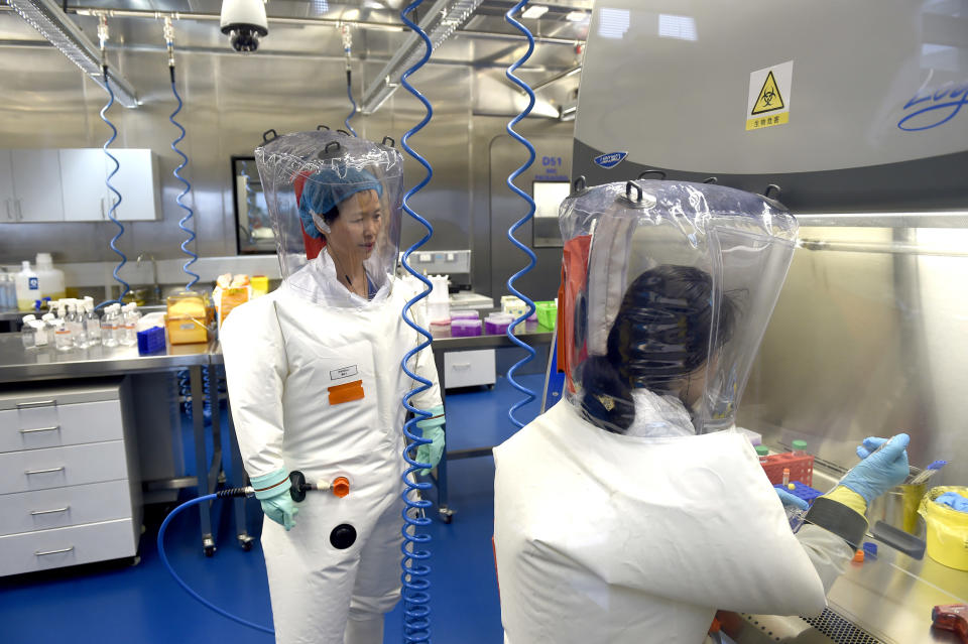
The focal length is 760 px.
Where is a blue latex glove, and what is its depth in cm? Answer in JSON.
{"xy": [878, 467], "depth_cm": 138.0}
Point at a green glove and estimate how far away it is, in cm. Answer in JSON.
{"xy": [434, 437], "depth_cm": 206.1}
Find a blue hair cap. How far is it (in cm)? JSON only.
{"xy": [332, 192], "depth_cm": 179.4}
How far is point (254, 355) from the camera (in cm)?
177.5
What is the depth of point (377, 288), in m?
1.936
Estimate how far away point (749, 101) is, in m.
1.374
